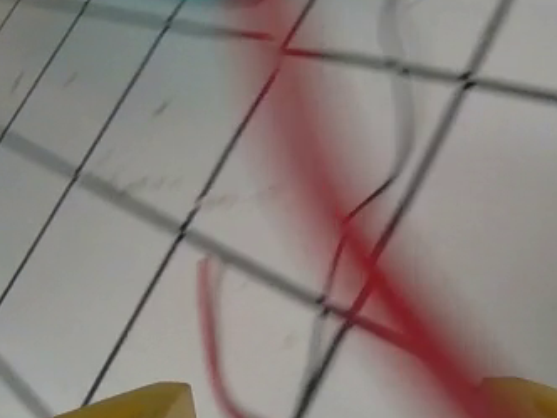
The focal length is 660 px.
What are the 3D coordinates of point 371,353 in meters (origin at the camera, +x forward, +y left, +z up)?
(0.226, -0.032, -0.049)

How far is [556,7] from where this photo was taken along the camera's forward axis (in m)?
0.23

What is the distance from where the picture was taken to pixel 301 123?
28.7 cm

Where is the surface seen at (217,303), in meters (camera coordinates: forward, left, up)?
(0.274, 0.024, -0.038)

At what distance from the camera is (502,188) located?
22.1cm

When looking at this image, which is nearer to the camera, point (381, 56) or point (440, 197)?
point (440, 197)

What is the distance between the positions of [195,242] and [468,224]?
125 millimetres

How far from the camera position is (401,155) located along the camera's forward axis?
250 millimetres

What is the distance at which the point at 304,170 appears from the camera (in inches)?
10.83

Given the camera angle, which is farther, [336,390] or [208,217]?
[208,217]

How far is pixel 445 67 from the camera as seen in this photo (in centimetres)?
25.4

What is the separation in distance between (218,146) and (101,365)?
0.11 meters

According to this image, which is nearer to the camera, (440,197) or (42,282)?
(440,197)

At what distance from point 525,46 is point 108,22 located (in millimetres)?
278

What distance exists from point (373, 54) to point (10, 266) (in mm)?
229

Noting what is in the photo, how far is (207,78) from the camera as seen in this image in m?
0.34

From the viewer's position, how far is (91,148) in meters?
0.37
